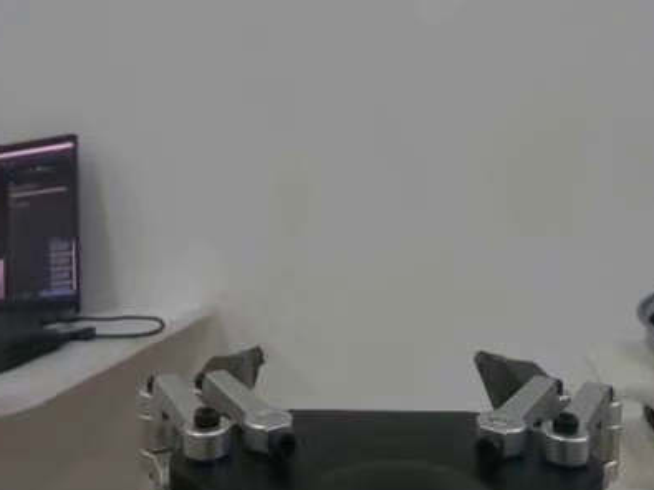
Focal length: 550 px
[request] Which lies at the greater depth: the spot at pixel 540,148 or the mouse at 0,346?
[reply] Looks like the spot at pixel 540,148.
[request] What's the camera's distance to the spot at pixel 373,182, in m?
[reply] About 0.714 m.
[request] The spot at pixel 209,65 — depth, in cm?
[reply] The spot at pixel 209,65 sits about 75.9 cm away.
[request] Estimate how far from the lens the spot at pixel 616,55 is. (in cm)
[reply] Approximately 62.4 cm.
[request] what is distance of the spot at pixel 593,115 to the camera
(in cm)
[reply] About 63.6 cm.
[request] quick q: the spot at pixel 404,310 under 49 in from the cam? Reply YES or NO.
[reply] YES
